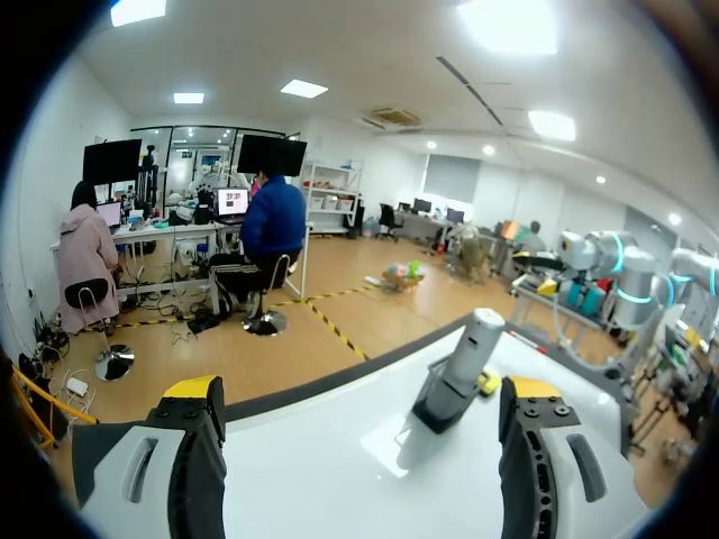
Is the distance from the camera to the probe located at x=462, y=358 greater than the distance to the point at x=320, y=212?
no
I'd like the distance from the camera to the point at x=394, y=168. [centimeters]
536.7 centimeters
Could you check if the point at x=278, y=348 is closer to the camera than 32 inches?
no
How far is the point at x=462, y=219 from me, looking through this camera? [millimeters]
5124 millimeters
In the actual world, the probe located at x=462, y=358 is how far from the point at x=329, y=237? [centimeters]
464.8 centimeters
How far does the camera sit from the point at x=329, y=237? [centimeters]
474.9 centimeters
